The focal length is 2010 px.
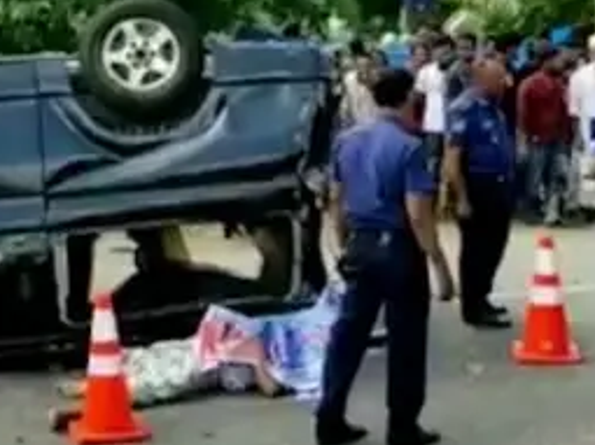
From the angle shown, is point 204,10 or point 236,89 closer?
point 236,89

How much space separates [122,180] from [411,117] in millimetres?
1717

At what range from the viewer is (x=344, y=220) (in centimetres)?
801

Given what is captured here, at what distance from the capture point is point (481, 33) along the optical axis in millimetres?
24068

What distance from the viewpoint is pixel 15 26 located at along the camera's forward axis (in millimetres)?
17617

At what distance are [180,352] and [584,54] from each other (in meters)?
9.43

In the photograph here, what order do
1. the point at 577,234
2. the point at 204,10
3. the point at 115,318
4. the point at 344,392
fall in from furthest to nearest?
the point at 204,10, the point at 577,234, the point at 115,318, the point at 344,392

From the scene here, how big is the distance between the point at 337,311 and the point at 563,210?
8.14m

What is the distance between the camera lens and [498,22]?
2504 centimetres

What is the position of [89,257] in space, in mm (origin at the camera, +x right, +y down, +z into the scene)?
(-1037, 175, 10006)

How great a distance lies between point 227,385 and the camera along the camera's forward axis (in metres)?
8.97

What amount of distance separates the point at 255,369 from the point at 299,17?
1098 centimetres

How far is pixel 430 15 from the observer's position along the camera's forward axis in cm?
3042

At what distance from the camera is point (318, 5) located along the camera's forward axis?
19.6 metres

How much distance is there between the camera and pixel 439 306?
38.0ft

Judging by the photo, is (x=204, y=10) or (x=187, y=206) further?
(x=204, y=10)

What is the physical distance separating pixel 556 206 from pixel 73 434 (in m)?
8.75

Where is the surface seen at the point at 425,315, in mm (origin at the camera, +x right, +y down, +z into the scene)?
(502, 365, 7919)

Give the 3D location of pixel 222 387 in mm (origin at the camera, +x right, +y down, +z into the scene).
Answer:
(-333, 737, 8965)

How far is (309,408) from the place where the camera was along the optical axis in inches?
340

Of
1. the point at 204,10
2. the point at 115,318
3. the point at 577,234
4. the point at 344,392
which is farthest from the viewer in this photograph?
the point at 204,10

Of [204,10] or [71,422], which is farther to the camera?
[204,10]

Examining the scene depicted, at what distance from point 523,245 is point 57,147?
6286mm
